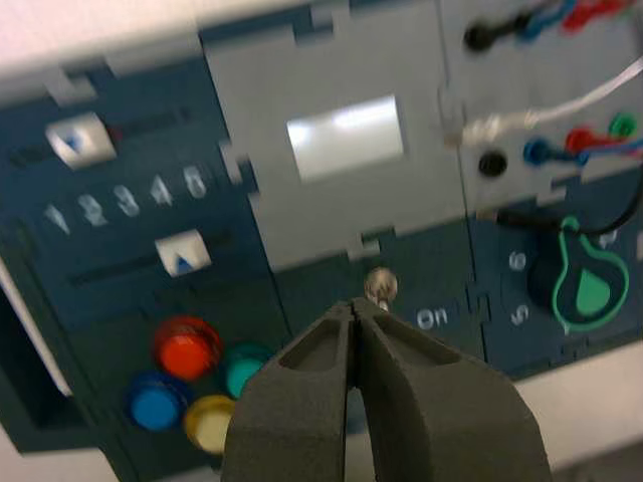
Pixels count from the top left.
How far is the spot at (527,194) from me, looking through this camera? No need to be exact.

As far as I can tell, the spot at (527,194) is 22 centimetres from the camera.

I'd like the distance from the camera to the spot at (471,139). No need to be exact.

The z-distance from the camera to the spot at (471,139) is 21 centimetres.

Which one is more distant from the lens: the spot at (488,448) or the spot at (180,325)?

Of the spot at (488,448) and the spot at (180,325), the one farther from the camera is the spot at (180,325).

